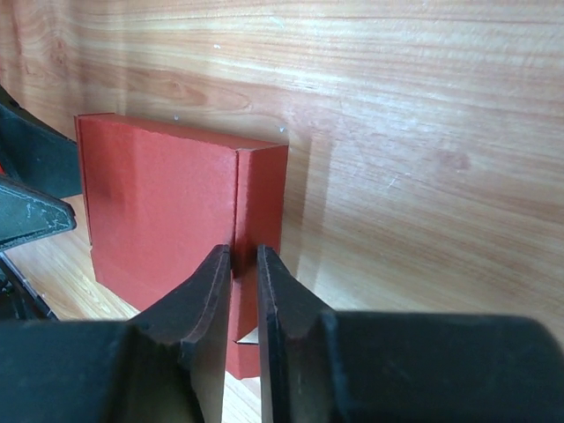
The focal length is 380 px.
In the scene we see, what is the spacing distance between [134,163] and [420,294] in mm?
133

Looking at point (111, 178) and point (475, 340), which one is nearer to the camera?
point (475, 340)

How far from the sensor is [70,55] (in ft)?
0.82

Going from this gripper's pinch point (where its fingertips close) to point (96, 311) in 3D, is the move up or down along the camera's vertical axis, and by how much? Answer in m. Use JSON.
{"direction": "down", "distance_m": 0.070}

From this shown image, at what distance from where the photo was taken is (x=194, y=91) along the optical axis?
6.97 inches

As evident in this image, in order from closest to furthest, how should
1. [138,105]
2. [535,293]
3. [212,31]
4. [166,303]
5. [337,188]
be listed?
[166,303]
[535,293]
[337,188]
[212,31]
[138,105]

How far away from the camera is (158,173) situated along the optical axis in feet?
0.53

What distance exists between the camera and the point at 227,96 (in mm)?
164

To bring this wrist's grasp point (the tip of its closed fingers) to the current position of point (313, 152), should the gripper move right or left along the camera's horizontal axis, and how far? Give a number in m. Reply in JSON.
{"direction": "right", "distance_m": 0.032}

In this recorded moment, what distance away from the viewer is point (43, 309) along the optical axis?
0.41m

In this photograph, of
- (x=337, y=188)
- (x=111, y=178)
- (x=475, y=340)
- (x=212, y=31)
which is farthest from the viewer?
(x=111, y=178)

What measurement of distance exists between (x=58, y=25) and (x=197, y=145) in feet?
0.65

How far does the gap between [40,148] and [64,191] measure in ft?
0.10

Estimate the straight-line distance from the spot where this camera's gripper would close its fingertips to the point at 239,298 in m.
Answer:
0.02

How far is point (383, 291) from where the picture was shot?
0.14 meters

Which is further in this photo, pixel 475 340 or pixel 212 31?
pixel 212 31

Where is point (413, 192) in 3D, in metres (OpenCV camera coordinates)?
(0.041, -0.006, 0.123)

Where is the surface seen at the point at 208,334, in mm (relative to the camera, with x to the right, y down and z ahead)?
(-14, 23, 71)

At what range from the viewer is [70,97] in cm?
26.3

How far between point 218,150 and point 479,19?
0.09 metres

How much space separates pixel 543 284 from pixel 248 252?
0.297 ft

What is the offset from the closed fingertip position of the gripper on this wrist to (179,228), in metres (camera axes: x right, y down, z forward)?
(-0.024, -0.010, 0.014)

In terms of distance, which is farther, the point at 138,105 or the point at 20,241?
the point at 138,105

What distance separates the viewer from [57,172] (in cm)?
23.0

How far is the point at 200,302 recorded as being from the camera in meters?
0.09

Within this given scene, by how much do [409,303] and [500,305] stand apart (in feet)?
0.09

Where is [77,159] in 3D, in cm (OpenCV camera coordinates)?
(-13.0, -3.3, 22.7)
